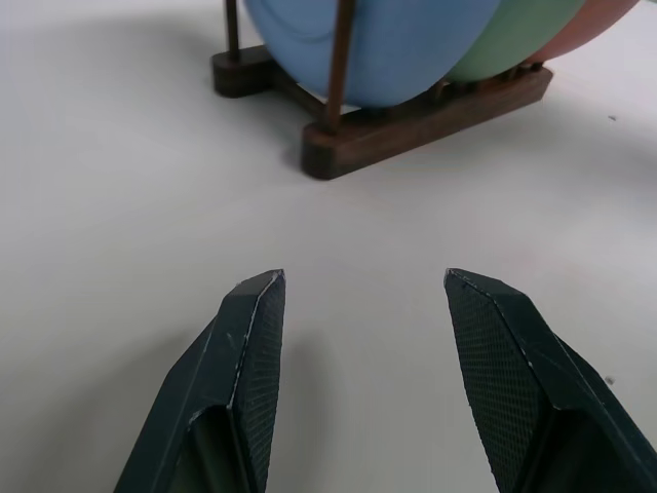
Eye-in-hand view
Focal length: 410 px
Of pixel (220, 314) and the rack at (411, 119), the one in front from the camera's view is pixel (220, 314).
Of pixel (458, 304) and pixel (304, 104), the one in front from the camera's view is pixel (458, 304).
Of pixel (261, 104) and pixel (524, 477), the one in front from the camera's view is pixel (524, 477).
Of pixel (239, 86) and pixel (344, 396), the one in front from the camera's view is pixel (344, 396).
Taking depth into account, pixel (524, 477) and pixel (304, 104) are 9 inches apart.
